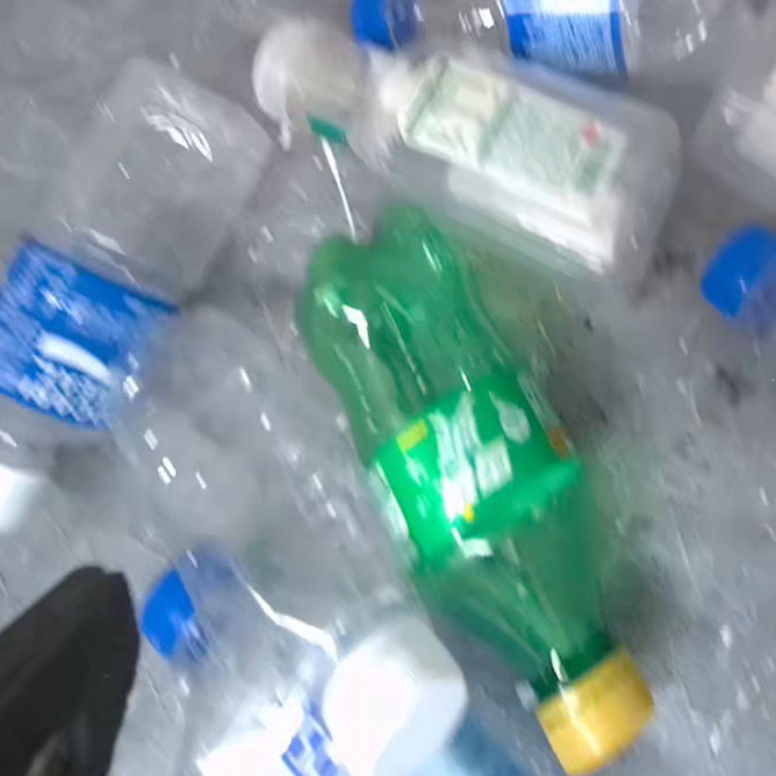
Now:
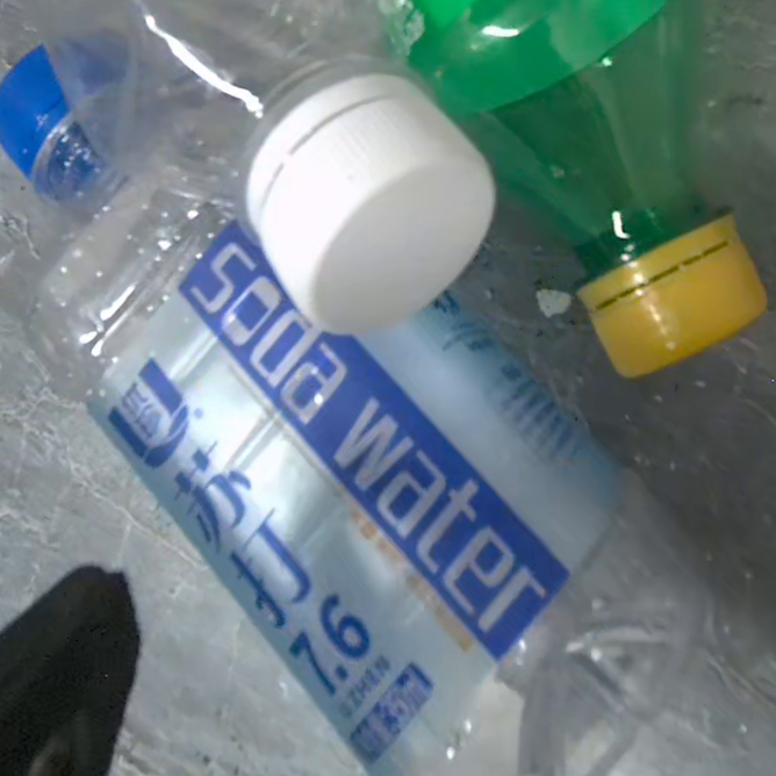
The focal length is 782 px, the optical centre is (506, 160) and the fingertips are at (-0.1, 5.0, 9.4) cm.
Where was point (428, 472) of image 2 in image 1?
out of view
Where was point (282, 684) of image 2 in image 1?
out of view
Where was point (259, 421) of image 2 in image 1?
out of view
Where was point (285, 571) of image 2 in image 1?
out of view
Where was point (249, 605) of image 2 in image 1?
out of view
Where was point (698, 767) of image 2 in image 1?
out of view
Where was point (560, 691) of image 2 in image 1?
out of view
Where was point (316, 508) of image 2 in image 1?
out of view
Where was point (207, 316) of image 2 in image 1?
[298, 774]
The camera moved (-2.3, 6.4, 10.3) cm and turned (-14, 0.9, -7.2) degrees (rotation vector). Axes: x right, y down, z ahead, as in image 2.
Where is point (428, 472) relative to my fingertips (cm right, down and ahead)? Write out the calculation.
Same point in image 1: out of view, so can't triangulate
Depth ≈ 11.8 cm
Right of the camera ≈ -1.2 cm
Down from the camera ≈ 4.4 cm
Offset = (right, down, depth) − fingertips = (-1.2, 4.4, 11.8) − (-0.1, 5.0, 9.4) = (-1.1, -0.6, 2.4) cm
If I closed now, would that point be between the fingertips? no
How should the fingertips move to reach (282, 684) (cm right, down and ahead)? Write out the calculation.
Same point in image 1: out of view, so can't triangulate
Depth ≈ 17.2 cm
Right of the camera ≈ -4.9 cm
Down from the camera ≈ 10.8 cm
Offset = (right, down, depth) − fingertips = (-4.9, 10.8, 17.2) − (-0.1, 5.0, 9.4) = (-4.8, 5.8, 7.8) cm
If I closed now, would that point be between the fingertips? no
